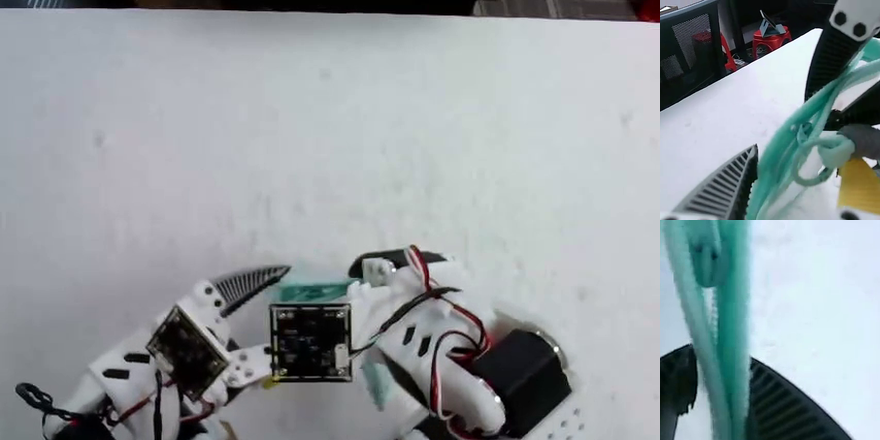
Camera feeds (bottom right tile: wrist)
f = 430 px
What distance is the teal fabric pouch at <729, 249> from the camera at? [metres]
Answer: 0.119
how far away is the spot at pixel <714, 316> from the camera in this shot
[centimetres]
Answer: 12.2
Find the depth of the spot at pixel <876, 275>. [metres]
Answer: 0.443
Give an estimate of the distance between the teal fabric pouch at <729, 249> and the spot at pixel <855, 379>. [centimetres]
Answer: 35.1
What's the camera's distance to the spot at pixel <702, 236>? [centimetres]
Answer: 11.7
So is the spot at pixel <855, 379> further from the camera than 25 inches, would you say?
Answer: No.
